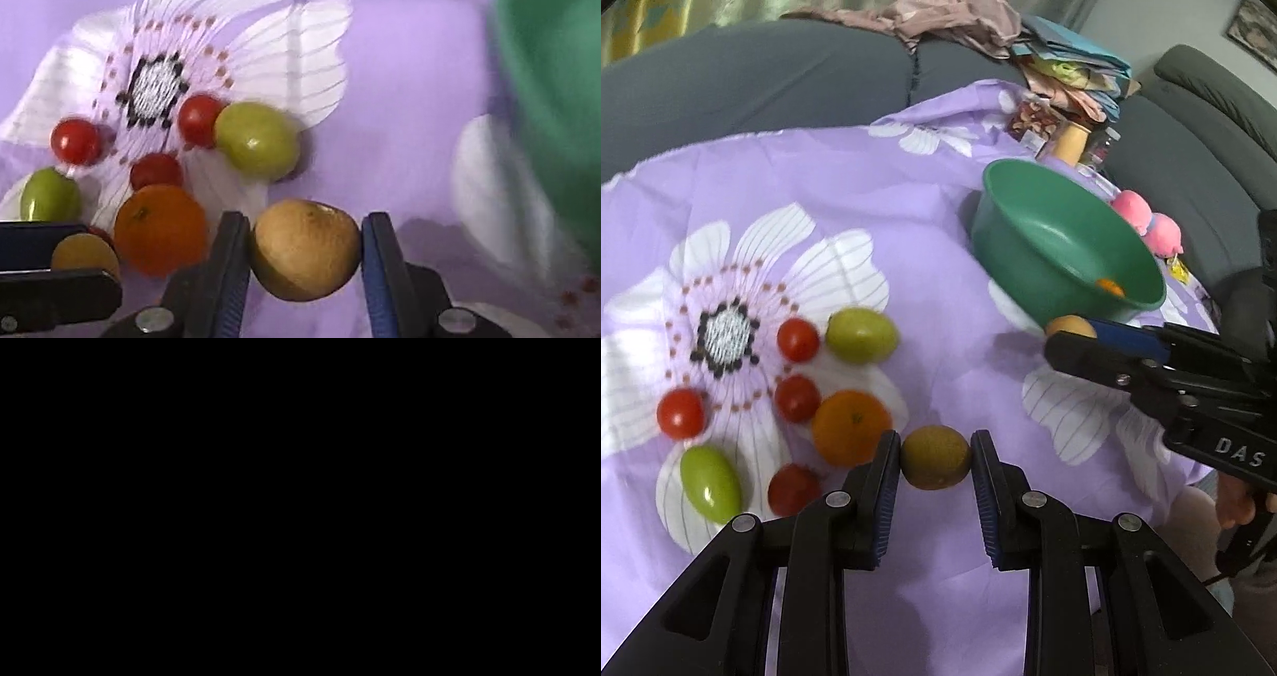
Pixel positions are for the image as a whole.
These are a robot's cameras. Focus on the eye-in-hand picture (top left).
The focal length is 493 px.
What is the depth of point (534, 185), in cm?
17.9
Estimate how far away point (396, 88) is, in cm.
22.5
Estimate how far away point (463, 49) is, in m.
0.217
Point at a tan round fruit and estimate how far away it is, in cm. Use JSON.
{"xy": [307, 249], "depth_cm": 10.7}
